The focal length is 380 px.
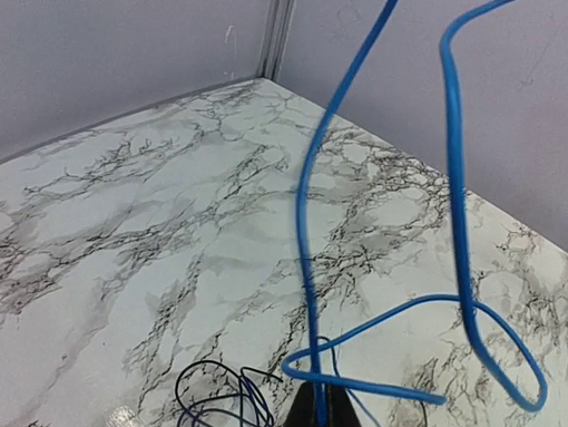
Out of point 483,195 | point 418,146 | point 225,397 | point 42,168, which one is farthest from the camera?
point 418,146

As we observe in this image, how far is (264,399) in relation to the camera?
24.5cm

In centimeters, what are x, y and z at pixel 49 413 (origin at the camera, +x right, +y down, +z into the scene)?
(-16.5, 13.7, 20.2)

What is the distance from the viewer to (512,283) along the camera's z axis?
0.369 metres

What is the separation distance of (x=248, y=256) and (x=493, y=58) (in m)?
0.434

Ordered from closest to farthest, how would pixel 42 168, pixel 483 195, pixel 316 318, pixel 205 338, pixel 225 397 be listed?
pixel 225 397 < pixel 205 338 < pixel 316 318 < pixel 42 168 < pixel 483 195

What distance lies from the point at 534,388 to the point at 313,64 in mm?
612

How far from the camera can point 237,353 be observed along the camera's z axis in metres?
0.270

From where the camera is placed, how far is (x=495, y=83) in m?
0.462

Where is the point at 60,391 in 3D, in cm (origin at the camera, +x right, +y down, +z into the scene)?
(-16.1, 12.6, 21.6)

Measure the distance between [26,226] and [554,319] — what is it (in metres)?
0.568

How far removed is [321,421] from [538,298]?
0.399 meters

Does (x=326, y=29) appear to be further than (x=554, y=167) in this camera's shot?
Yes

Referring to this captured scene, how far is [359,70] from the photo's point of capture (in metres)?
0.601

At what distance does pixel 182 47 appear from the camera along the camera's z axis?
54.1 centimetres

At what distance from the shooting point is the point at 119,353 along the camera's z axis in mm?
250

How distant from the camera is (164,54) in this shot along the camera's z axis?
20.56 inches

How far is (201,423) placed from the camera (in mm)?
223

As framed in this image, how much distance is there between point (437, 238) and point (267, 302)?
0.220 metres

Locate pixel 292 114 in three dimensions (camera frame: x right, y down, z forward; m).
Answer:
(0.012, -0.156, 0.579)

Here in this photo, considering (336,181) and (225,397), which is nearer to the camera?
(225,397)

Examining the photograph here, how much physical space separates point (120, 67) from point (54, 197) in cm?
22.7

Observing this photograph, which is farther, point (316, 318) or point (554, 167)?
point (554, 167)
